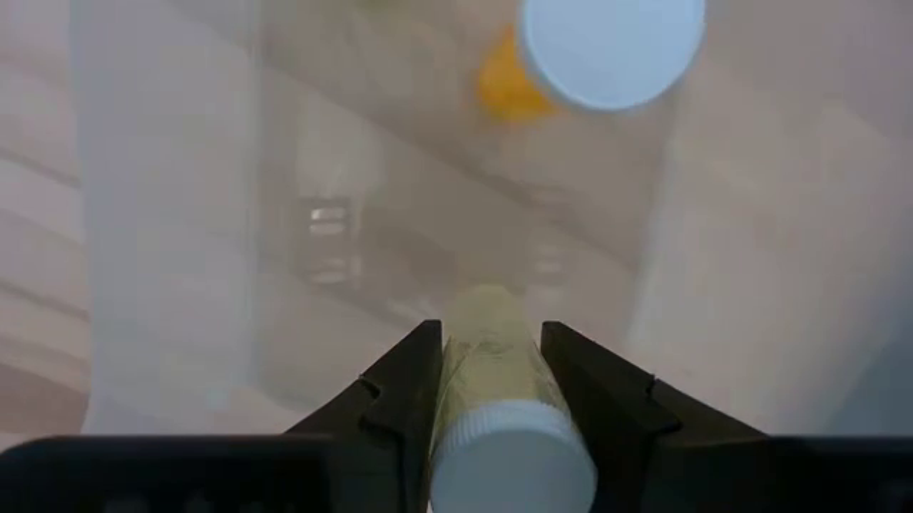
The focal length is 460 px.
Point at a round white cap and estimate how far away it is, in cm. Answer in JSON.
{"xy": [609, 49], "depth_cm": 6.8}
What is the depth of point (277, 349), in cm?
14.5
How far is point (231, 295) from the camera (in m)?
0.14
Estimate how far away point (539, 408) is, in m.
0.07
